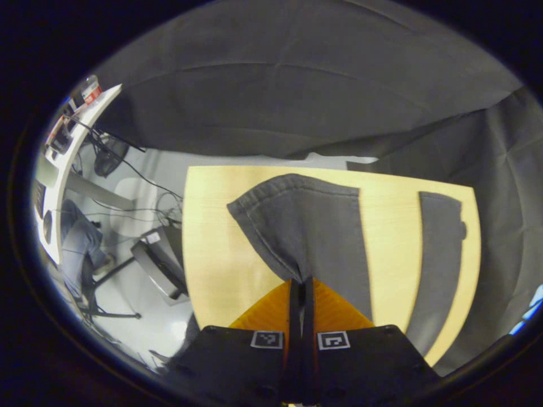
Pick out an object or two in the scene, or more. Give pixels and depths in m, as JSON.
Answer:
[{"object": "jeans", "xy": [308, 226], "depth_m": 0.220}]

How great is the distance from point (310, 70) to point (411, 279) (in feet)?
2.459

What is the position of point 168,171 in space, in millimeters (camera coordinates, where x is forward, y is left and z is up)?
(1288, 840, 287)

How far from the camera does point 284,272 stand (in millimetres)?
184

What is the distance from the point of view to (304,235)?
0.689 feet

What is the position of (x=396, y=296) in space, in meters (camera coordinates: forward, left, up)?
(0.231, -0.214, -0.194)

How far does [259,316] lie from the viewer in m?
0.085

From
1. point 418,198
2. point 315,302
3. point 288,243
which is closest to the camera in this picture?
point 315,302

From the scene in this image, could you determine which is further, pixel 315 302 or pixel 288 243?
pixel 288 243

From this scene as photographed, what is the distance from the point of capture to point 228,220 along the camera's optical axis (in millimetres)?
227

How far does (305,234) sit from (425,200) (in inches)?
11.25

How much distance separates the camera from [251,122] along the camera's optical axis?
2.740 feet

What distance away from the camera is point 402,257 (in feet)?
0.814

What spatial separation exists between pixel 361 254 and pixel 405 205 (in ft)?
0.464

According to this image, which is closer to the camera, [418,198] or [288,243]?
[288,243]

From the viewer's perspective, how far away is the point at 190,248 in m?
0.217

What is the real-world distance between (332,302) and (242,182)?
7.63 inches

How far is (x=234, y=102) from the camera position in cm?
67.9
